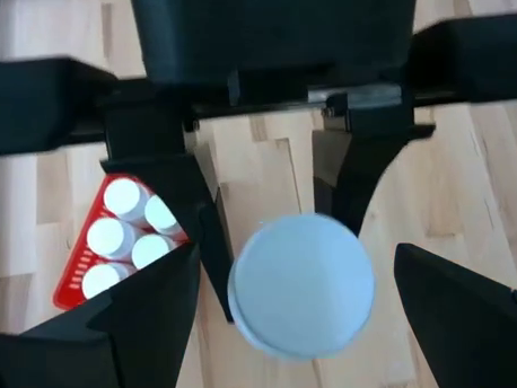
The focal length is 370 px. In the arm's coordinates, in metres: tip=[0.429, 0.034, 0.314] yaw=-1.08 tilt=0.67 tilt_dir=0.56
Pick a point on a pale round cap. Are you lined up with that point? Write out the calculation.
Pale round cap: pixel (301, 284)
Going straight down, the gripper lands at: (299, 259)
Error right in the image ≈ 0.000 m
Error up in the image ≈ -0.009 m
Image right, in the arm's axes = (cos(yaw), sin(yaw)) = (cos(-1.08), sin(-1.08)) = (0.471, -0.882)
Image up, in the arm's axes = (-sin(yaw), cos(yaw)) = (0.882, 0.471)
Move = error right × image right + error up × image up = 0.000 × (0.471, -0.882) + (-0.009) × (0.882, 0.471) = (-0.008, -0.004) m
Goal = tip + move = (0.429, 0.034) + (-0.008, -0.004) = (0.421, 0.030) m
Distance to move = √((-0.008)² + (-0.004)²) = 0.009 m
Lined up (within 0.02 m)? 0.009 < 0.02, so yes
